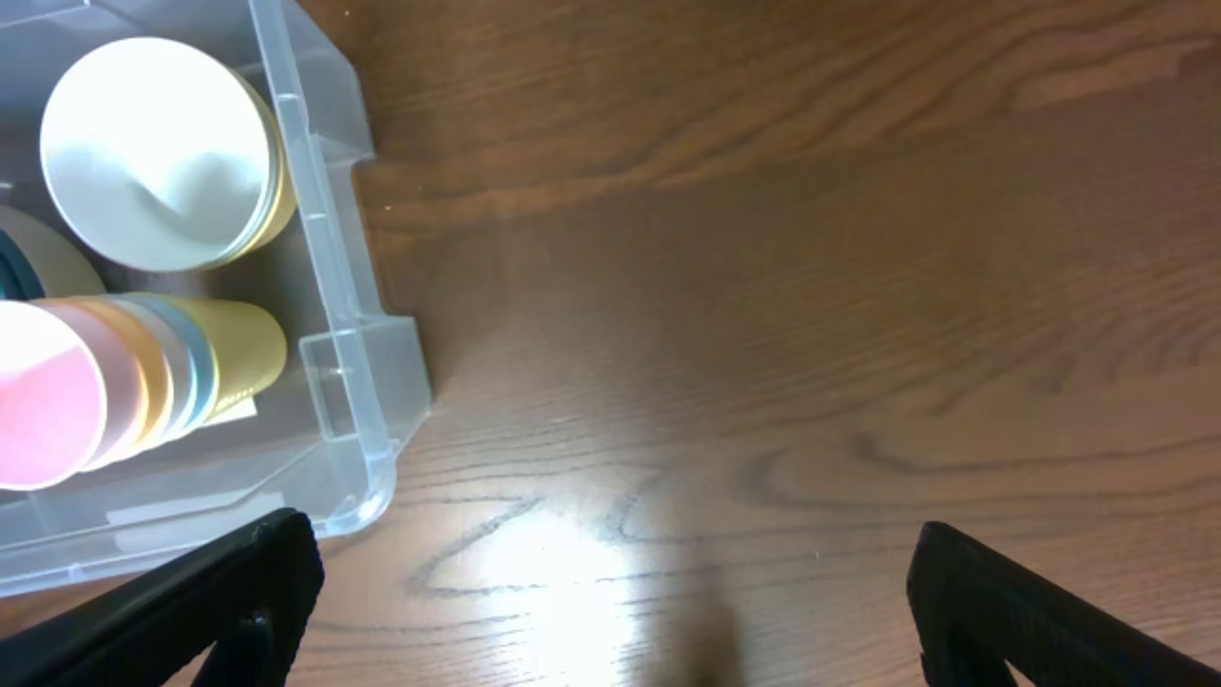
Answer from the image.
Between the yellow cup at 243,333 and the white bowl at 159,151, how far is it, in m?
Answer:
0.113 m
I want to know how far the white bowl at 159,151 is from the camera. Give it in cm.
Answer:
34.5 cm
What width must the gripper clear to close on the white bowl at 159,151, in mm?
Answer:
116 mm
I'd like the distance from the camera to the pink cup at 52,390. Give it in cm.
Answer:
24.2 cm
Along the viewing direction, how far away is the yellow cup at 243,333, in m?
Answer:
0.345 m
